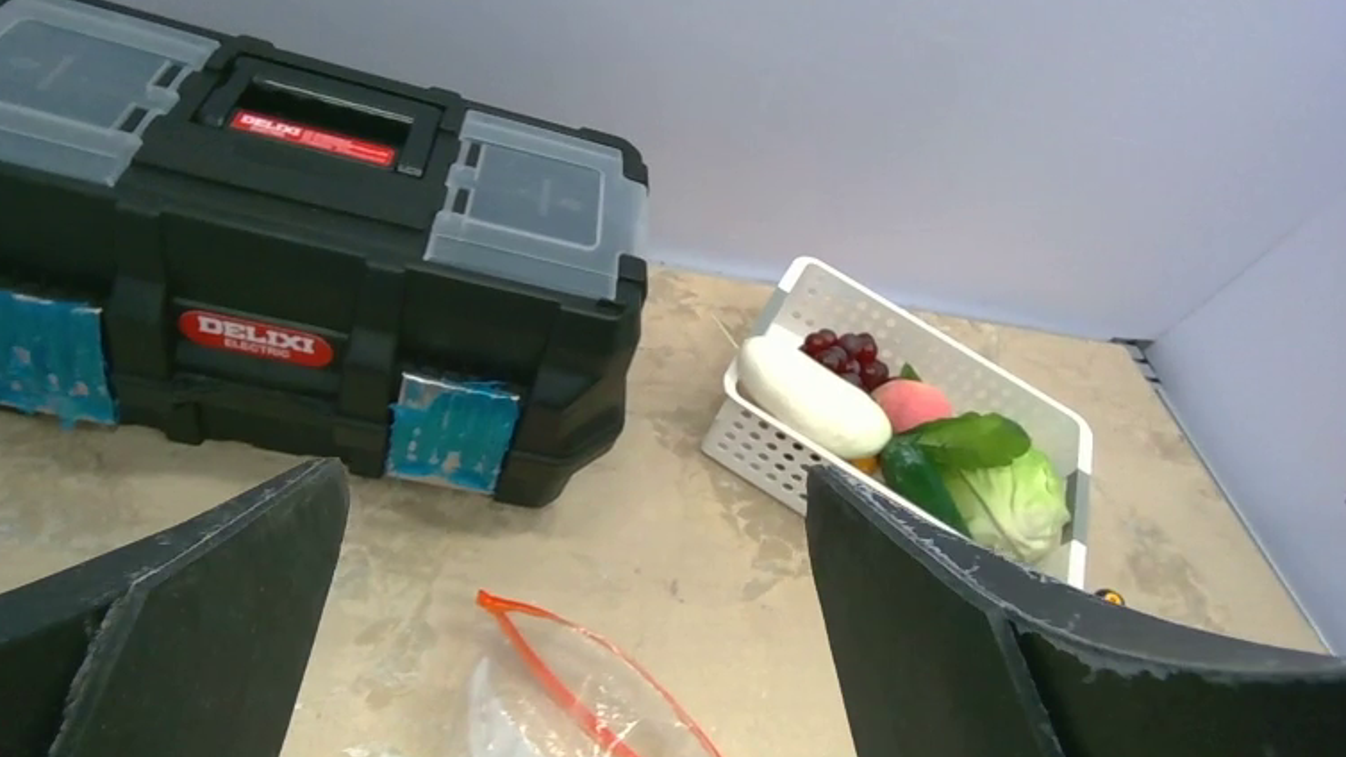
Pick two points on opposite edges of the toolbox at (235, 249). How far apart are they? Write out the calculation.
True span ≈ 25.5 cm
Opposite edges: (188, 442), (284, 50)
Apparent span = √((284 - 188)² + (442 - 50)²) = 404 px
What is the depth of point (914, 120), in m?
0.69
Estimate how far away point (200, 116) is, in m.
0.42
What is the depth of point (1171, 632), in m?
0.07
